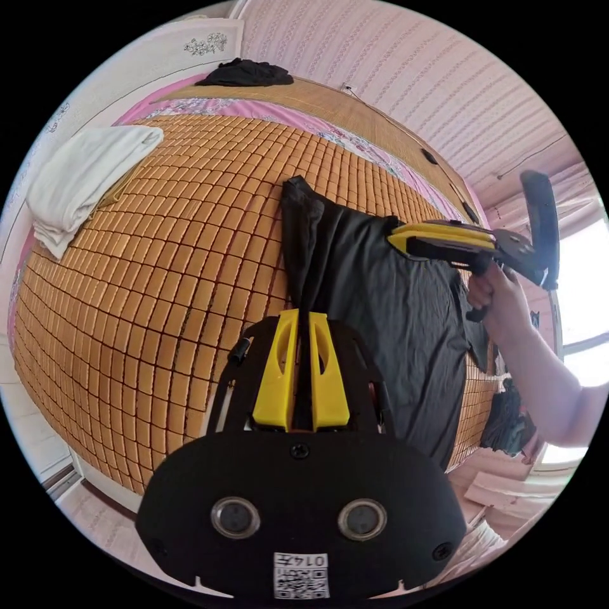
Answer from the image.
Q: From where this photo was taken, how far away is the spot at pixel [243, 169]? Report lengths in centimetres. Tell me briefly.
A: In this image, the depth of the spot at pixel [243, 169] is roughly 29.3 centimetres.
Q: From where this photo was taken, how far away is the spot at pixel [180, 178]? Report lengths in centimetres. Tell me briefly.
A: In this image, the depth of the spot at pixel [180, 178] is roughly 24.8 centimetres.
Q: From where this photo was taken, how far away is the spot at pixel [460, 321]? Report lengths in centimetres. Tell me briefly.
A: In this image, the depth of the spot at pixel [460, 321] is roughly 44.1 centimetres.
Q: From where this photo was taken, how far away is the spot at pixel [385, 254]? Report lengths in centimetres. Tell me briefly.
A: In this image, the depth of the spot at pixel [385, 254] is roughly 36.7 centimetres.
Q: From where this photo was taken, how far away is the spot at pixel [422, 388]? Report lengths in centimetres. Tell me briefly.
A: In this image, the depth of the spot at pixel [422, 388] is roughly 33.1 centimetres.
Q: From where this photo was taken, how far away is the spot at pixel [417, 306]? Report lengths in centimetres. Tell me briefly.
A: In this image, the depth of the spot at pixel [417, 306] is roughly 37.7 centimetres.
